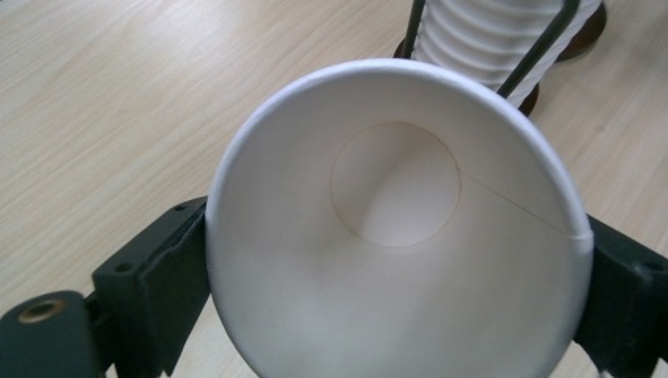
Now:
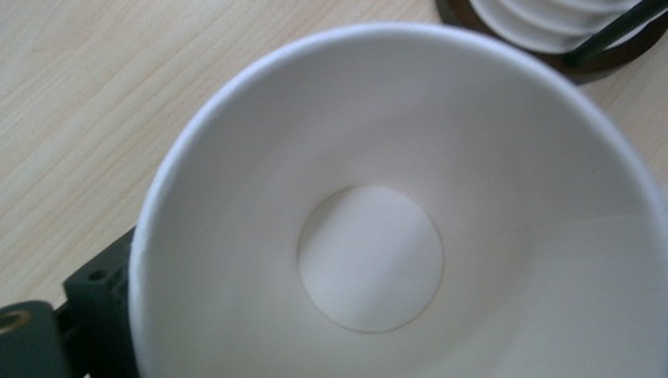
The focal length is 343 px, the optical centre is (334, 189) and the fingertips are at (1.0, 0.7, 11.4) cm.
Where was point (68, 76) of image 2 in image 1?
[142, 128]
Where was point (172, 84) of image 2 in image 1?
[213, 135]
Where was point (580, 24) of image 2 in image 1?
[485, 78]
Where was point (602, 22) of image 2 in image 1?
[500, 78]
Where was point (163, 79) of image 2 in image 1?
[207, 132]
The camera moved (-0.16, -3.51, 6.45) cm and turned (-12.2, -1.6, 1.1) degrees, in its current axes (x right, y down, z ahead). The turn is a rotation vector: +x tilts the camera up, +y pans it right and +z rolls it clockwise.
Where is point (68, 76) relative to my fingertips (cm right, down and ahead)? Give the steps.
In image 1: (142, 128)
Lens distortion: small
Corrected for the turn = (142, 128) rotated by (12.2, 1.6, -1.1) degrees = (141, 54)
Parallax in x = 141 - 68 = 73 px
Pixels from centre = 141 - 334 = -193 px
Depth = (focal length * move right - pixels from centre * move ahead) / parallax = (343 * (-0.16) - (-193) * 6.45) / 73 = (-54.88 - (-1244.85)) / 73 = 1189.97 / 73 = 16.3 cm
Right of the camera ~ -12.8 cm
Down from the camera ~ -5.4 cm
From the fingertips = (right, down, depth) - fingertips = (-12.8, -5.4, 16.3) - (1.0, 0.7, 11.4) = (-13.8, -6.1, 4.9) cm
Is that point where the fingertips would close? no
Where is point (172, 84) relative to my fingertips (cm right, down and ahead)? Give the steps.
In image 1: (213, 135)
Lens distortion: small
Corrected for the turn = (213, 135) rotated by (12.2, 1.6, -1.1) degrees = (215, 60)
Parallax in x = 215 - 172 = 43 px
Pixels from centre = 215 - 334 = -119 px
Depth = (focal length * move right - pixels from centre * move ahead) / parallax = (343 * (-0.16) - (-119) * 6.45) / 43 = (-54.88 - (-767.55)) / 43 = 712.67 / 43 = 16.6 cm
Right of the camera = (x - centre x) * depth / focal length = (172 - 334) * 16.6 / 343 = -7.8 cm
Down from the camera = (y - centre y) * depth / focal length = (84 - 189) * 16.6 / 343 = -5.1 cm
From the fingertips = (right, down, depth) - fingertips = (-7.8, -5.1, 16.6) - (1.0, 0.7, 11.4) = (-8.8, -5.8, 5.2) cm
Is that point where the fingertips would close? no
